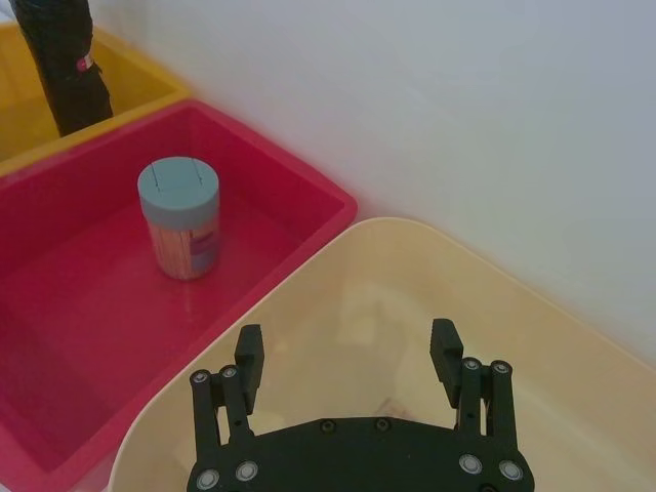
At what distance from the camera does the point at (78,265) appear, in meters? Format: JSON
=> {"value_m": 0.286}
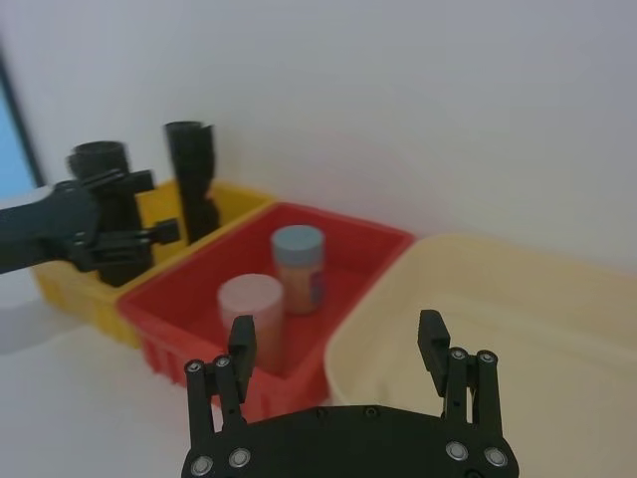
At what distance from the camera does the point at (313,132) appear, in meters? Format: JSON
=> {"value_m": 0.445}
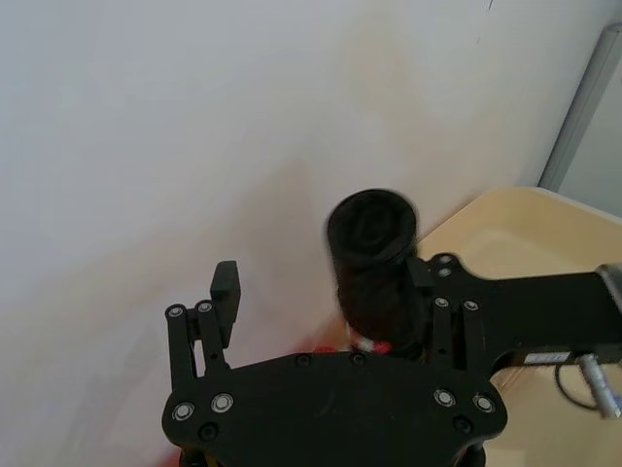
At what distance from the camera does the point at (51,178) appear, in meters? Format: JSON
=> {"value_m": 0.155}
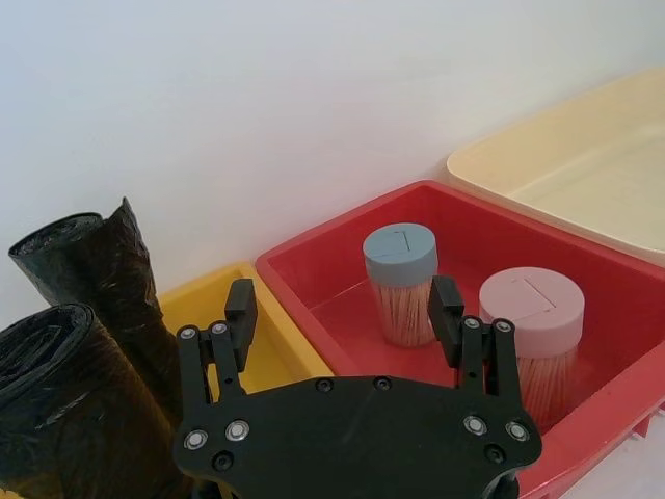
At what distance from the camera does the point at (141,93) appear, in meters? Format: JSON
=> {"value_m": 0.269}
